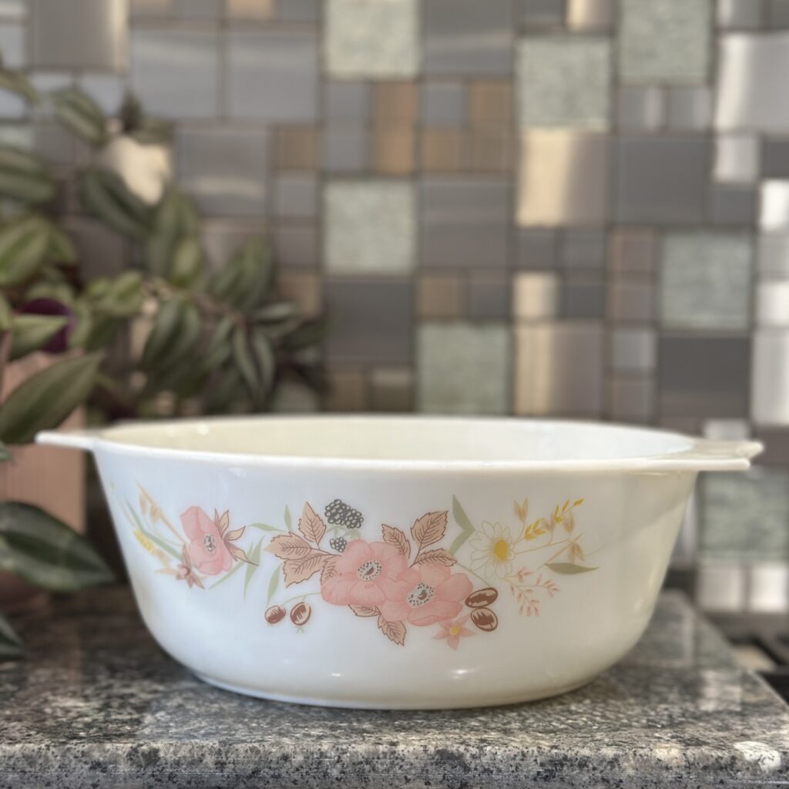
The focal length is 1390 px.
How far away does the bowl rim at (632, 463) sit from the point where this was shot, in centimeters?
About 46.1 centimeters.

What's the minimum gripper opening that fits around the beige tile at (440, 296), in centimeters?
About 2.2 centimeters.

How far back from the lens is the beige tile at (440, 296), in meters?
About 0.712 meters.

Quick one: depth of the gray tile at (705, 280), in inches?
About 27.9 inches.

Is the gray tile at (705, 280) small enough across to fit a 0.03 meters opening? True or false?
False.

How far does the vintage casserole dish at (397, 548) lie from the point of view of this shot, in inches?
About 18.2 inches.

